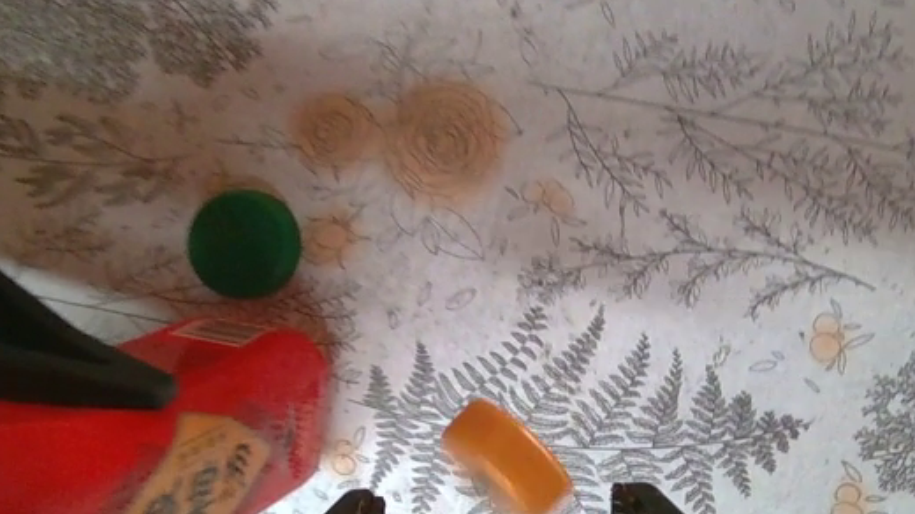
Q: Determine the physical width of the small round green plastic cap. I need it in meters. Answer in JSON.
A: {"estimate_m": 0.042}
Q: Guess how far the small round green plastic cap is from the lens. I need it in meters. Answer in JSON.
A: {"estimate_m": 0.250}
